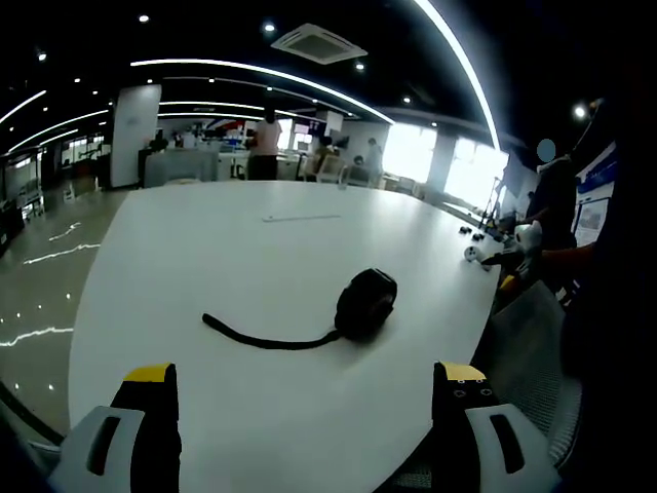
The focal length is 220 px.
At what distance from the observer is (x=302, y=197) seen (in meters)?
0.929

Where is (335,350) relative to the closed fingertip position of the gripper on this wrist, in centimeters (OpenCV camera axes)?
(1.8, 5.6, 14.4)

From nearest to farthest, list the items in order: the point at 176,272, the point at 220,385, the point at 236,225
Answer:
the point at 220,385 < the point at 176,272 < the point at 236,225

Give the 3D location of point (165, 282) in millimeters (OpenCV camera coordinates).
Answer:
(-248, 37, 294)

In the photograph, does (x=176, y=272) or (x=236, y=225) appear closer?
(x=176, y=272)

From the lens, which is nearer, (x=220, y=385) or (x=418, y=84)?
(x=220, y=385)

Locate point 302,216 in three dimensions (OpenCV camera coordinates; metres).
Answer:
(-0.051, -0.142, 0.699)

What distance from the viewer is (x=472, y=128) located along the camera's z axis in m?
3.423

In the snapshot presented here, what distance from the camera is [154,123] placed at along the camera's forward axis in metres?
3.330

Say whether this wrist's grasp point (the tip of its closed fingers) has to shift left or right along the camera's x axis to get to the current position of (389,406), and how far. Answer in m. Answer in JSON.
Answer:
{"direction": "right", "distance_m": 0.076}

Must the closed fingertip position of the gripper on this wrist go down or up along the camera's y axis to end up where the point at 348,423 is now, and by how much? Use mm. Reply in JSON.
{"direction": "down", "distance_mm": 105}

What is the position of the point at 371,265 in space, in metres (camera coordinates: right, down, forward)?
(0.119, 0.012, 0.482)

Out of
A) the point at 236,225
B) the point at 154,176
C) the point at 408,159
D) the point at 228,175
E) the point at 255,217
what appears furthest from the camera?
the point at 408,159

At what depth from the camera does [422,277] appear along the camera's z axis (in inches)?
18.97

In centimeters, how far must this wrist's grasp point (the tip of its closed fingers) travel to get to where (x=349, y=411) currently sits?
12.5

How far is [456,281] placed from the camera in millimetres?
498

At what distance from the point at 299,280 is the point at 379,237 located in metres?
0.376

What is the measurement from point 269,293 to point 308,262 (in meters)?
0.132

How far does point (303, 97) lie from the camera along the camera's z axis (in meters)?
4.751

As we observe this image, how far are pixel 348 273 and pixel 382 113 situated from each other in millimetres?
6083

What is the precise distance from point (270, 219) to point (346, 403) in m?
0.530

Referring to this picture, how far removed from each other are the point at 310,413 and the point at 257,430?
5.7cm

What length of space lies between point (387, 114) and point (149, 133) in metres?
6.257

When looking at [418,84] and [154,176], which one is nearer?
[154,176]

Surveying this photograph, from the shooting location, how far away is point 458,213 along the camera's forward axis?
8.553 feet

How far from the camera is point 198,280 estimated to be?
0.319 m

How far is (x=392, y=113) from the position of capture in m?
4.856
